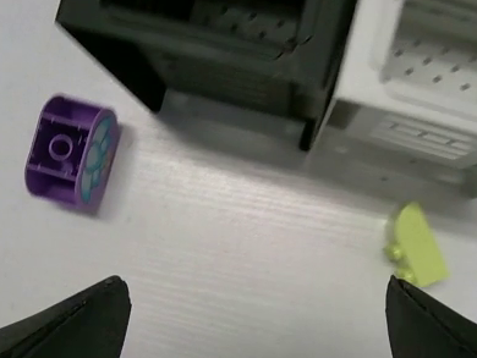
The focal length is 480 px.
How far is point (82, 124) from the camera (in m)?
0.270
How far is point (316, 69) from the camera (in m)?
0.179
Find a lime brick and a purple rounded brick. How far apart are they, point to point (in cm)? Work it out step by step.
Lime brick: at (414, 246), depth ≈ 27.5 cm
Purple rounded brick: at (71, 152), depth ≈ 27.0 cm
Difference across the image ≈ 20.2 cm
Depth difference = 27.5 - 27.0 = 0.5 cm
Total distance = √(difference across the image² + depth difference²) = √(20.2² + 0.5²) = 20.2 cm
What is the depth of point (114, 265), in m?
0.308
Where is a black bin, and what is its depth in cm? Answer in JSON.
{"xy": [214, 9], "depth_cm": 28.8}
